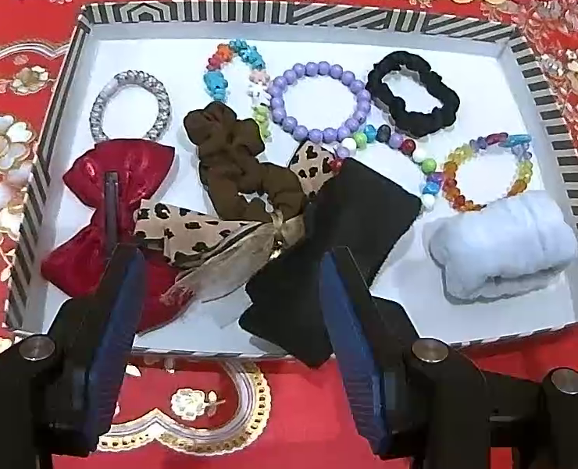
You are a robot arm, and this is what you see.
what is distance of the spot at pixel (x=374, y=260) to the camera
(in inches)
I'd say 9.2 inches.
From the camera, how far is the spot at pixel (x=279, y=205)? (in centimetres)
Approximately 25.9 centimetres.
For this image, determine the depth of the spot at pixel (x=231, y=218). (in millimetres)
The camera is 254 millimetres from the spot at pixel (x=231, y=218).
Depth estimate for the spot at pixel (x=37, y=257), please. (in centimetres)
Estimated at 23.7 centimetres.
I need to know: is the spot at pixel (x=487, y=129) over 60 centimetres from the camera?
no
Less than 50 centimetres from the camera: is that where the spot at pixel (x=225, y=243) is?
yes
